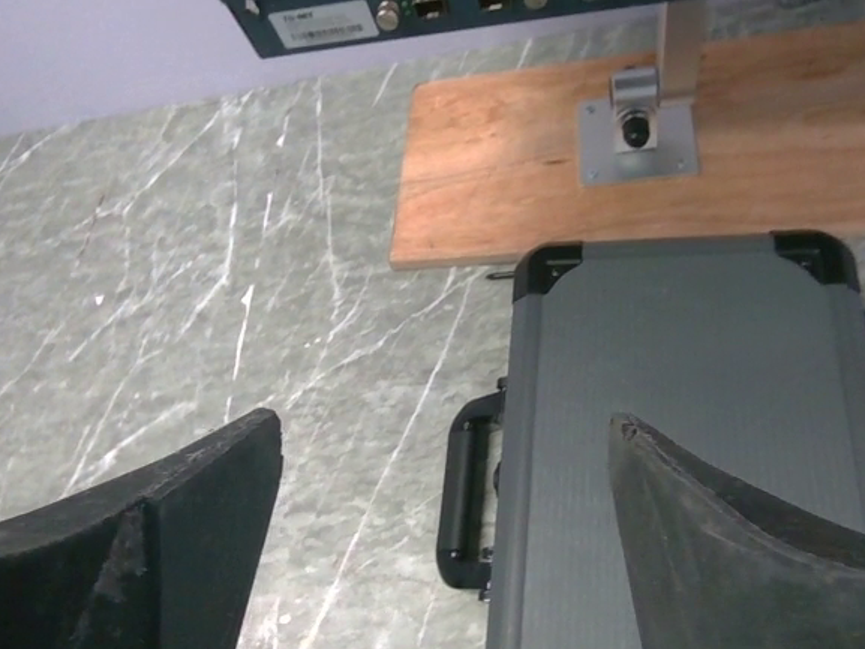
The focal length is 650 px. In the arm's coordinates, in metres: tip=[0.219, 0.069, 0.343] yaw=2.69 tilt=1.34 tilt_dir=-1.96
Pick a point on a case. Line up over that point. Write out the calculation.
Case: pixel (702, 420)
Going straight down, the gripper lands at: (569, 566)
Offset right in the image ≈ 0.081 m
Offset up in the image ≈ 0.078 m
Image right, in the arm's axes = (cos(yaw), sin(yaw)) = (cos(2.69), sin(2.69)) = (-0.900, 0.436)
Image up, in the arm's axes = (-sin(yaw), cos(yaw)) = (-0.436, -0.900)
Move = offset right · image right + offset up · image up = 0.081 · (-0.900, 0.436) + 0.078 · (-0.436, -0.900) = (-0.107, -0.035) m
Goal = tip + move = (0.219, 0.069) + (-0.107, -0.035) = (0.112, 0.034) m
Length of the move = √((-0.107)² + (-0.035)²) = 0.113 m
Lined up already (within 0.02 m)? 0.113 ≥ 0.02, so no
